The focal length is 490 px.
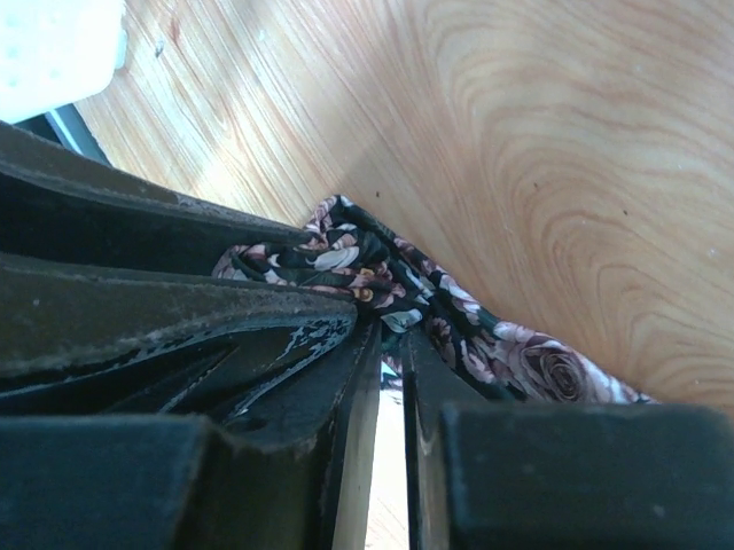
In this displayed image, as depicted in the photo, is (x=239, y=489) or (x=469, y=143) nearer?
(x=239, y=489)

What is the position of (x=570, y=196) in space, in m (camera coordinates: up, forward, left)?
(0.019, 0.112, -0.048)

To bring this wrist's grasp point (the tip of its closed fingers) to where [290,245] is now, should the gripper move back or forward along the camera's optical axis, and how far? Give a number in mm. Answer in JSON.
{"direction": "back", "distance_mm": 31}

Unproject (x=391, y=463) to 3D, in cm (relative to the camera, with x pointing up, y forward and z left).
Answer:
(-7.1, 18.4, -1.0)

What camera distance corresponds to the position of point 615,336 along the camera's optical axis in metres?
0.115

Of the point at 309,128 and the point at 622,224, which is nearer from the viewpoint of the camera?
the point at 622,224

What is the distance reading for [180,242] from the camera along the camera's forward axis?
98mm

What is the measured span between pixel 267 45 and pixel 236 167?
4.7cm

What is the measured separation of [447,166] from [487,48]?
3.0cm

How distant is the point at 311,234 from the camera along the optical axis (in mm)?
127

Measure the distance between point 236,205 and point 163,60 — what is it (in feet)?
0.204

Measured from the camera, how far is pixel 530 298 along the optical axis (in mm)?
127

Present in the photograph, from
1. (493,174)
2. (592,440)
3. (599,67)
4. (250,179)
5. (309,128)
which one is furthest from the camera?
(250,179)

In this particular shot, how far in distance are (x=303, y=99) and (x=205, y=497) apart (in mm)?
137

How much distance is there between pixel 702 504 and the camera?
0.092 feet

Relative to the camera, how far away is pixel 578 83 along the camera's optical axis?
103 millimetres

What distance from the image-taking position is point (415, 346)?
0.383ft

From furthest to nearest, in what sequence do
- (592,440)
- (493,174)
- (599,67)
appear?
(493,174) → (599,67) → (592,440)

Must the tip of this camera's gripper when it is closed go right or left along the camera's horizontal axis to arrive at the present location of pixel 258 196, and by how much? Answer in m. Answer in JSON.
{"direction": "left", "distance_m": 0.046}

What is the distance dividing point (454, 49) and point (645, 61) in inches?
1.74

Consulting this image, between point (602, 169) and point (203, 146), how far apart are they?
0.485 ft

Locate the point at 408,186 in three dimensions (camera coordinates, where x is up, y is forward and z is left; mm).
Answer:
(25, 140, -12)

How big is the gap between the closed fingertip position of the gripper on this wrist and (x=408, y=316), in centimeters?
1.4

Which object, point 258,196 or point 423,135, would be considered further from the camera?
point 258,196

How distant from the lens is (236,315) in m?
0.086

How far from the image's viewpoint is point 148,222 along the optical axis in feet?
0.297

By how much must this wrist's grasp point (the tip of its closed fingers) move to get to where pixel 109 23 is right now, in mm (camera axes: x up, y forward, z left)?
(109, 37, 101)
